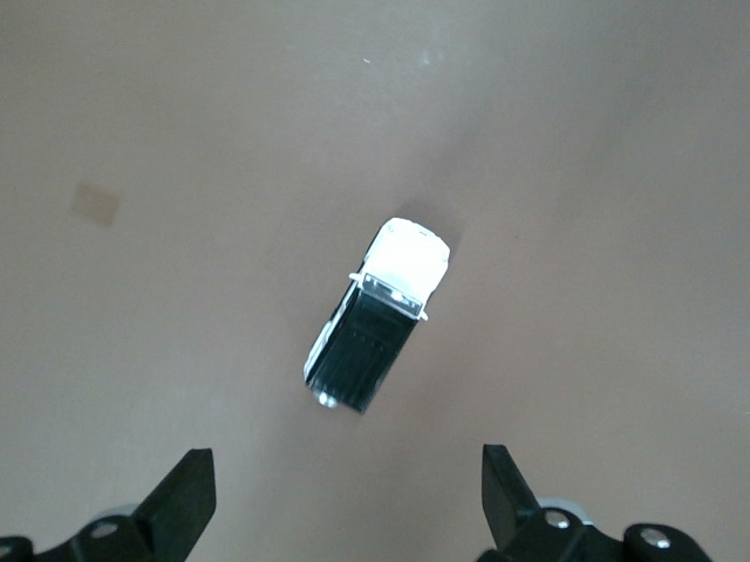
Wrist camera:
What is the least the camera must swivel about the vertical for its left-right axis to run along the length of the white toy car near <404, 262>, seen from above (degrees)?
57

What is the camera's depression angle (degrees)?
82

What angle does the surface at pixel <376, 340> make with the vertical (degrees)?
89

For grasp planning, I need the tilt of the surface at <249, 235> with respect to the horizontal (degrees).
0

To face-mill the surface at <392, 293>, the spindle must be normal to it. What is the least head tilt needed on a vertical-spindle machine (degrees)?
36

